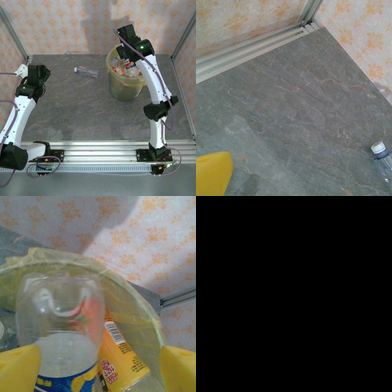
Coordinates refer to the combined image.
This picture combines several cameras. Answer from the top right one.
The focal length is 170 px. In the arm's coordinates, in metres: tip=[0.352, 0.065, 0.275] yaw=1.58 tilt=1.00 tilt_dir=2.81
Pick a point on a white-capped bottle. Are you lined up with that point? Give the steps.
White-capped bottle: pixel (384, 155)
Where the gripper would land if lowered vertically: (248, 171)
Offset right in the image ≈ 0.296 m
Offset up in the image ≈ 0.036 m
Image right, in the arm's axes = (cos(yaw), sin(yaw)) = (cos(1.58), sin(1.58)) = (-0.009, 1.000)
Image up, in the arm's axes = (-sin(yaw), cos(yaw)) = (-1.000, -0.009)
Move = offset right × image right + offset up × image up = 0.296 × (-0.009, 1.000) + 0.036 × (-1.000, -0.009) = (-0.039, 0.296) m
Goal = tip + move = (0.352, 0.065) + (-0.039, 0.296) = (0.313, 0.361) m
Distance to move = √((-0.039)² + 0.296²) = 0.299 m
Lined up (within 0.02 m)? 0.299 ≥ 0.02, so no
